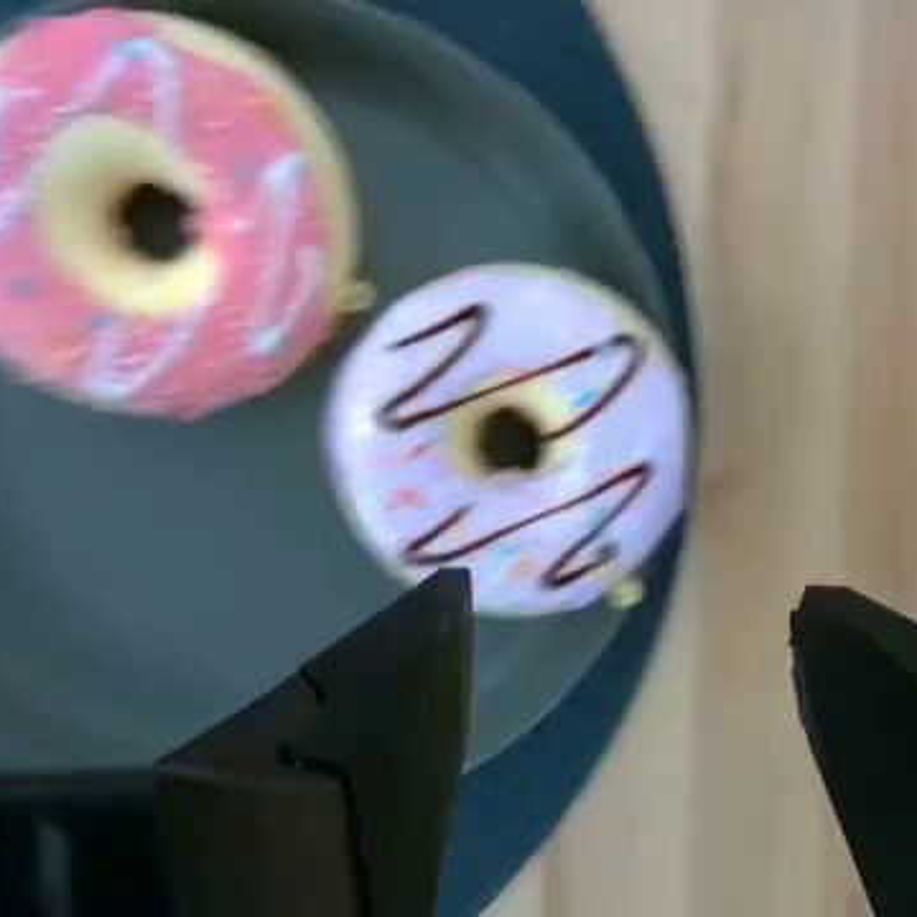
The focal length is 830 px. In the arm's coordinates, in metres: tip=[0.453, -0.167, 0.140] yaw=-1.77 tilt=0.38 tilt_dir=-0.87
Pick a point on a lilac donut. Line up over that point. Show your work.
Lilac donut: at (505, 439)
Going straight down, the gripper lands at: (536, 536)
Offset right in the picture ~ -0.005 m
Offset up in the picture ~ 0.020 m
Picture right, in the arm's axes = (cos(yaw), sin(yaw)) = (cos(-1.77), sin(-1.77)) = (-0.198, -0.980)
Picture up, in the arm's axes = (-sin(yaw), cos(yaw)) = (0.980, -0.198)
Move = offset right * picture right + offset up * picture up = -0.005 * (-0.198, -0.980) + 0.020 * (0.980, -0.198) = (0.021, 0.001) m
Goal = tip + move = (0.453, -0.167) + (0.021, 0.001) = (0.474, -0.166) m
Length of the move = sqrt(0.021**2 + 0.001**2) = 0.021 m
Lined up to begin with (within 0.02 m)? 0.021 >= 0.02, so no
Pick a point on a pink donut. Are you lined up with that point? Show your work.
Pink donut: at (128, 217)
Going straight down, the gripper lands at: (536, 536)
Offset right in the picture ~ -0.082 m
Offset up in the picture ~ 0.067 m
Picture right, in the arm's axes = (cos(yaw), sin(yaw)) = (cos(-1.77), sin(-1.77)) = (-0.198, -0.980)
Picture up, in the arm's axes = (-sin(yaw), cos(yaw)) = (0.980, -0.198)
Move = offset right * picture right + offset up * picture up = -0.082 * (-0.198, -0.980) + 0.067 * (0.980, -0.198) = (0.082, 0.067) m
Goal = tip + move = (0.453, -0.167) + (0.082, 0.067) = (0.535, -0.100) m
Length of the move = sqrt(0.082**2 + 0.067**2) = 0.106 m
Lined up (within 0.02 m)? 0.106 >= 0.02, so no
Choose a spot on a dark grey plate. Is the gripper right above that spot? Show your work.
Dark grey plate: at (49, 587)
Going straight down, the gripper lands at: (536, 536)
Offset right in the picture ~ -0.107 m
Offset up in the picture ~ -0.011 m
Picture right, in the arm's axes = (cos(yaw), sin(yaw)) = (cos(-1.77), sin(-1.77)) = (-0.198, -0.980)
Picture up, in the arm's axes = (-sin(yaw), cos(yaw)) = (0.980, -0.198)
Move = offset right * picture right + offset up * picture up = -0.107 * (-0.198, -0.980) + (-0.011) * (0.980, -0.198) = (0.010, 0.107) m
Goal = tip + move = (0.453, -0.167) + (0.010, 0.107) = (0.463, -0.060) m
Length of the move = sqrt(0.010**2 + 0.107**2) = 0.107 m
Lined up (within 0.02 m)? 0.107 >= 0.02, so no
